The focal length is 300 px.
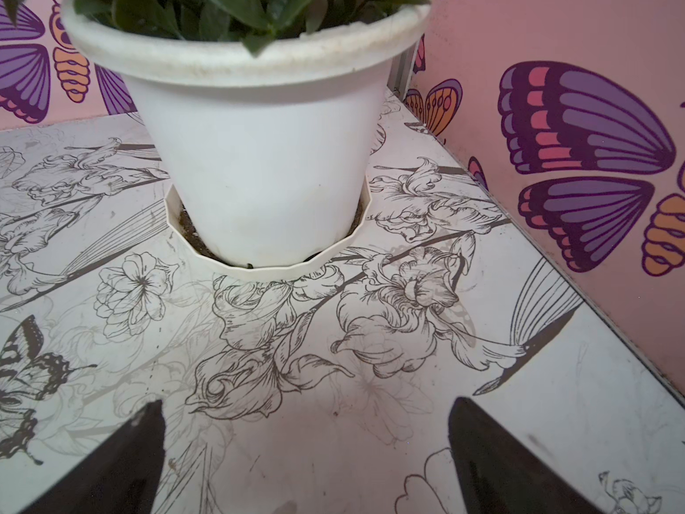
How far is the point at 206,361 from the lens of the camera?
0.17m

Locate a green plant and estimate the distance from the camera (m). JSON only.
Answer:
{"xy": [257, 14], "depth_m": 0.092}

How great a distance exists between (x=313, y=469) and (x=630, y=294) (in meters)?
0.26

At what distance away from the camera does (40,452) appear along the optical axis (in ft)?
0.44

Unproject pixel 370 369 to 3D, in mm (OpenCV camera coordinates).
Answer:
(16, 63, 185)

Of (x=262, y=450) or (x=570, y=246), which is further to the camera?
(x=570, y=246)

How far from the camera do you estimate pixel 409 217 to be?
26.5cm

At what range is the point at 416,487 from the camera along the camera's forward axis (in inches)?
6.06

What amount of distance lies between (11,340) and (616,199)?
1.402 ft

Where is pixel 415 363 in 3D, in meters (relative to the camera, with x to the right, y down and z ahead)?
(0.044, 0.061, 0.191)

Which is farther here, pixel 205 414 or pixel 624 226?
pixel 624 226

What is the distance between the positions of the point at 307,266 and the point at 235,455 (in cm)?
11.0

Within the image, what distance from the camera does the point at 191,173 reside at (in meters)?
0.14

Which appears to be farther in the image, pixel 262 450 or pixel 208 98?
pixel 262 450

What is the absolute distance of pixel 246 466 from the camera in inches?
5.77

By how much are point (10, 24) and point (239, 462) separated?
1.426 ft

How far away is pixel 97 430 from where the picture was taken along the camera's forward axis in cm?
14.3

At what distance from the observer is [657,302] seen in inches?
9.43
